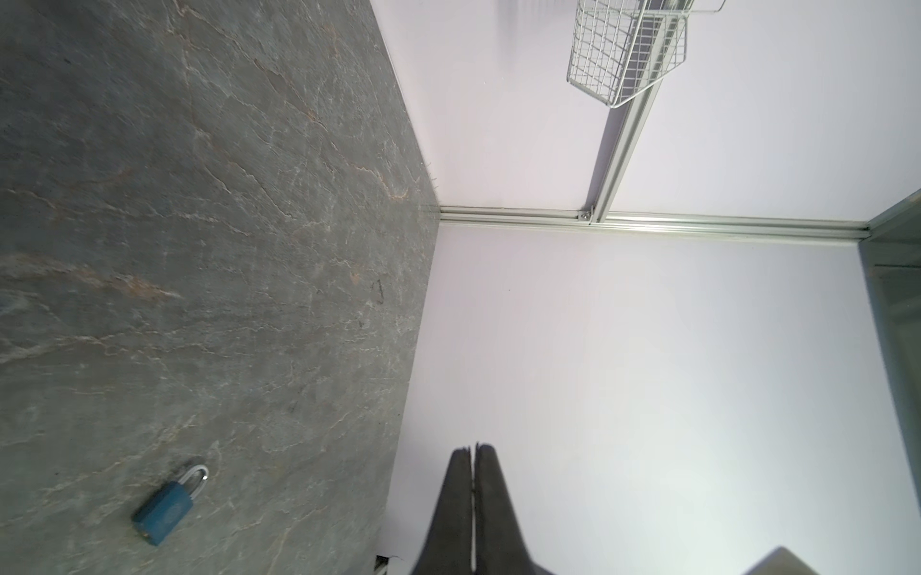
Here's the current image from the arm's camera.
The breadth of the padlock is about two centimetres.
